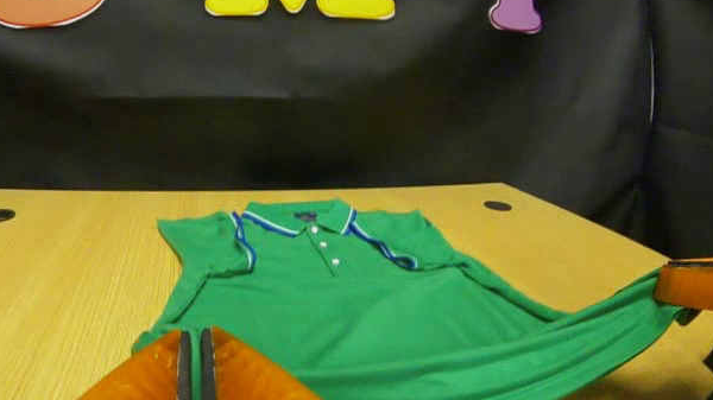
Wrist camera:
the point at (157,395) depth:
83 mm
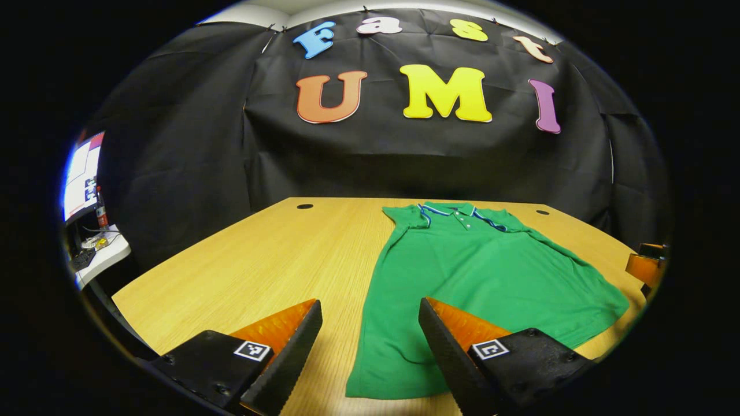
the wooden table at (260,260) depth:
283 mm
